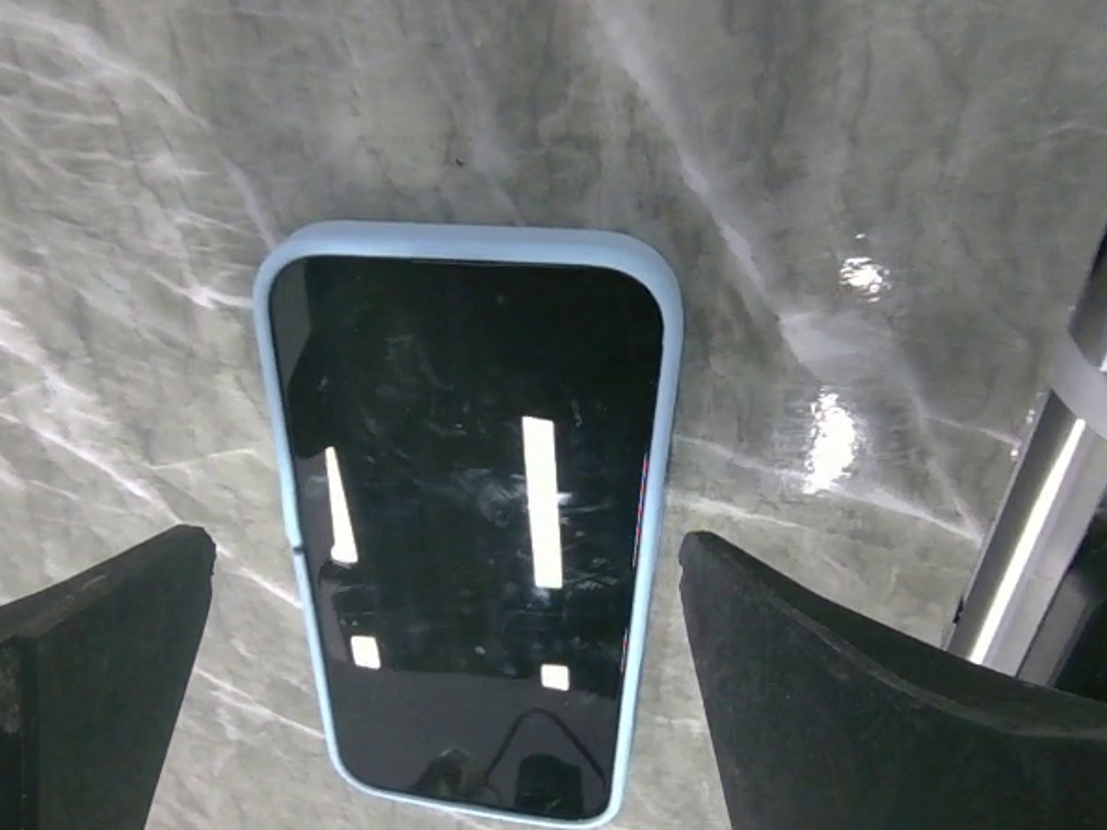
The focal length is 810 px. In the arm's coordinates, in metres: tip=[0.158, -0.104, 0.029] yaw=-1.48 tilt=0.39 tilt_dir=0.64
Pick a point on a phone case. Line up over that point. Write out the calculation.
Phone case: pixel (469, 240)
Going straight down, the gripper lands at: (458, 502)
Error right in the image: about 0.003 m
Error up in the image: about 0.053 m
Image right, in the arm's axes = (cos(yaw), sin(yaw)) = (cos(-1.48), sin(-1.48)) = (0.091, -0.996)
Image up, in the arm's axes = (-sin(yaw), cos(yaw)) = (0.996, 0.091)
Move = error right * image right + error up * image up = 0.003 * (0.091, -0.996) + 0.053 * (0.996, 0.091) = (0.053, 0.002) m
Target = tip + move = (0.158, -0.104) + (0.053, 0.002) = (0.211, -0.102) m
Distance to move = sqrt(0.053^2 + 0.002^2) = 0.053 m
Lined up before the move (within 0.02 m)? 0.053 >= 0.02, so no
